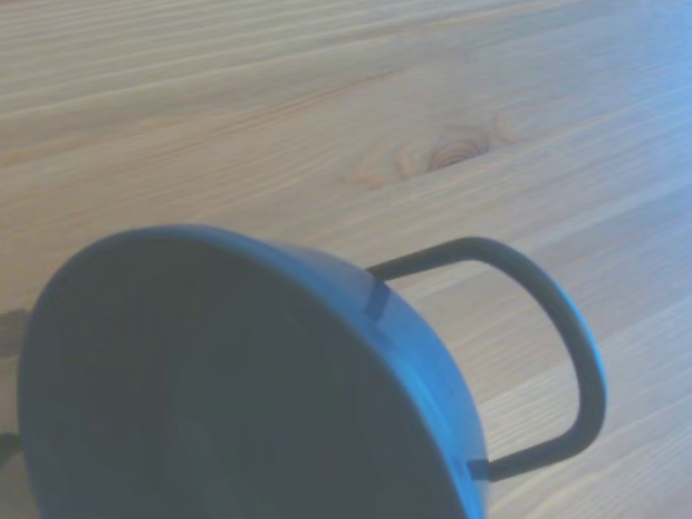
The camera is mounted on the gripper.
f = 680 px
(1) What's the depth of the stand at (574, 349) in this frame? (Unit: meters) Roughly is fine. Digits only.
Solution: 0.28
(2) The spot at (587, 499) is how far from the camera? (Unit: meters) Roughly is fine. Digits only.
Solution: 0.26
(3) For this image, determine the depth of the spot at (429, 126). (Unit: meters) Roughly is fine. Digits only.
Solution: 0.29
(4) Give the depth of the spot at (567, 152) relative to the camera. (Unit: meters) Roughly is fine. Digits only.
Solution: 0.31
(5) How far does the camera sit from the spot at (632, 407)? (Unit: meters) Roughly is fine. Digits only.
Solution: 0.28
